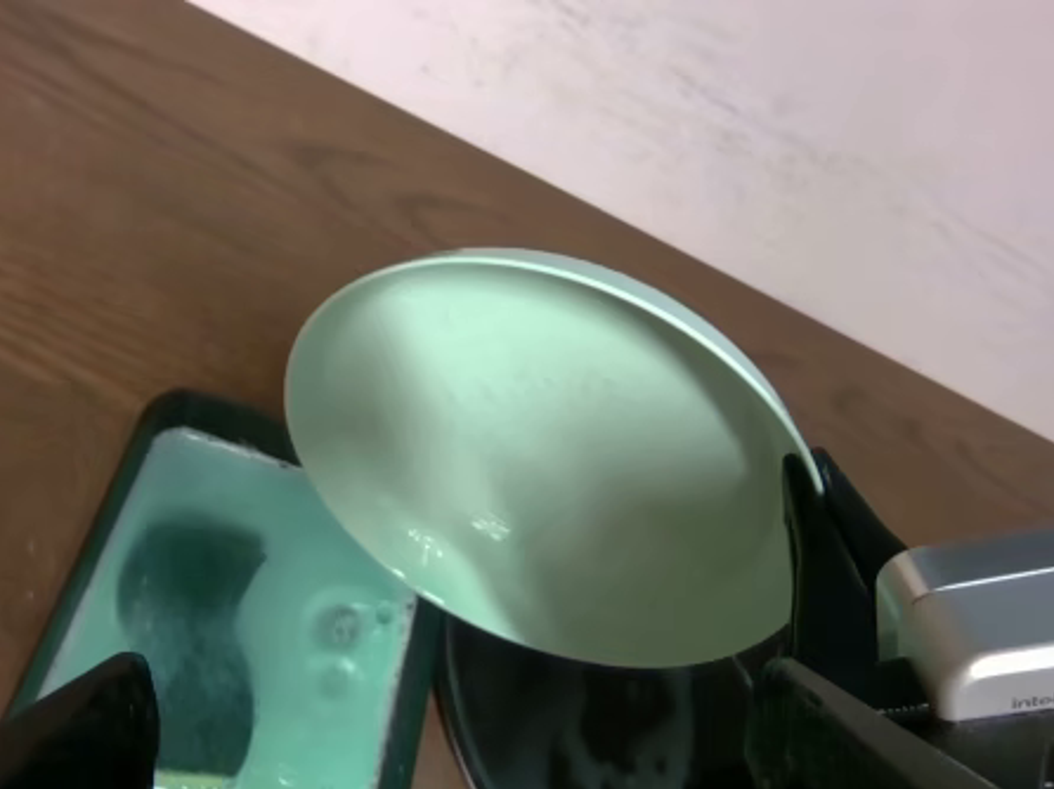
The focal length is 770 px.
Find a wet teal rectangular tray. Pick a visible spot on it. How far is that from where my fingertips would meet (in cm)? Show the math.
Where the fingertips would meet: at (446, 697), depth ~ 9.5 cm
Wet teal rectangular tray: at (225, 582), depth ~ 41.2 cm
Forward = object depth - fingertip depth = 41.2 - 9.5 = 31.7 cm
Right of the fingertips ~ -12.2 cm
Down from the fingertips ~ 5.0 cm
Straight-line distance = sqrt(forward**2 + right**2 + down**2) = sqrt(31.7**2 + (-12.2)**2 + 5.0**2) = 34.3 cm
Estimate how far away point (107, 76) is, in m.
0.533
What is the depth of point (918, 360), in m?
0.769
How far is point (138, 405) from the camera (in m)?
0.441
